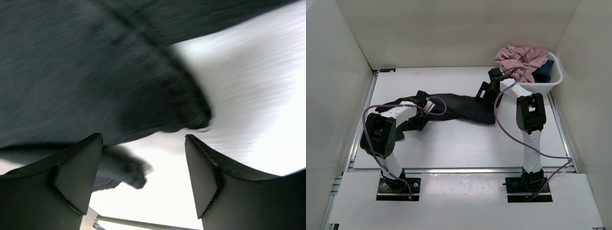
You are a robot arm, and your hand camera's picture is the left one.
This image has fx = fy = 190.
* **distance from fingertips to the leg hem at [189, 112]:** 0.040 m
